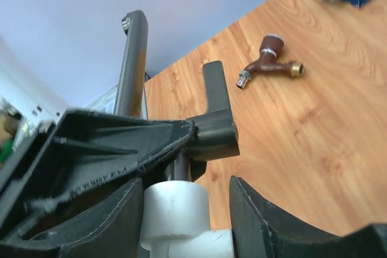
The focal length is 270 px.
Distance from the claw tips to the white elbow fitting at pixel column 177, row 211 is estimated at 3 centimeters.
